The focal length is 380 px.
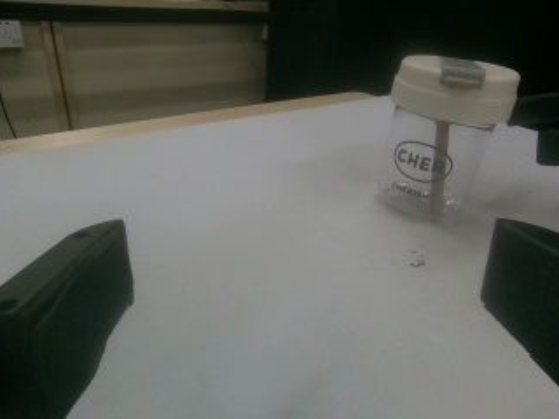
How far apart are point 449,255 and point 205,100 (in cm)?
163.8

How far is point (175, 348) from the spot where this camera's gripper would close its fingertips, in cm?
10.7

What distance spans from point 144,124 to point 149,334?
378 mm

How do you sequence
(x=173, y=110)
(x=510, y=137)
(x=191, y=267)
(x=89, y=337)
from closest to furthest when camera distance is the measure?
(x=89, y=337) → (x=191, y=267) → (x=510, y=137) → (x=173, y=110)

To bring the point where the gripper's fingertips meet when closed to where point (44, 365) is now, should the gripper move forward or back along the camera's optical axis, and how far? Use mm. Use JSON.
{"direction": "back", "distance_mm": 55}

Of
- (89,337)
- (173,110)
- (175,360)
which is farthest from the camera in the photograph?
(173,110)

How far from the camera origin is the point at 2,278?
0.689 ft

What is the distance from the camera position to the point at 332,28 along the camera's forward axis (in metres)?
1.323

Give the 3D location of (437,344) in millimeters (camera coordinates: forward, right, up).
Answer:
(199, 82, -71)

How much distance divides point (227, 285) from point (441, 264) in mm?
145

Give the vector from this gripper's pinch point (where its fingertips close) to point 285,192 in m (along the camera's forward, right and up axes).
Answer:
(0.214, -0.001, 0.022)

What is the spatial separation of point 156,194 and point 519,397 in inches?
10.50

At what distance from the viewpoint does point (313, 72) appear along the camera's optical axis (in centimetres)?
146.6

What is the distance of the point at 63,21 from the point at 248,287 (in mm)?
1354

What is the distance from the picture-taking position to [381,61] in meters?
1.168

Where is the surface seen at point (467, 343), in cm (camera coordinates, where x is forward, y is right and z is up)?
(20.3, 9.9, -7.1)

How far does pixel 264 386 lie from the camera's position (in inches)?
6.66

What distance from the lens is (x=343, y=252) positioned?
0.862ft

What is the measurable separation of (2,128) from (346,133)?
4.136ft

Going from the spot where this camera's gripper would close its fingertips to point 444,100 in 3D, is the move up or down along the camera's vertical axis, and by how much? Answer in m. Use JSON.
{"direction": "up", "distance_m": 0.081}

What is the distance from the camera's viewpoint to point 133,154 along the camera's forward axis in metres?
0.367

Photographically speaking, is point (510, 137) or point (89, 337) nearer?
point (89, 337)

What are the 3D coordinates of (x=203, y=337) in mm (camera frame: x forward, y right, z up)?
(189, -38, -64)

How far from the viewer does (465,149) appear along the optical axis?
276mm

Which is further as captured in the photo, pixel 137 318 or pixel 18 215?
pixel 18 215

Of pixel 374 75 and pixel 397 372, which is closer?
pixel 397 372

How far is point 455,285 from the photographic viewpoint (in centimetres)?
24.2
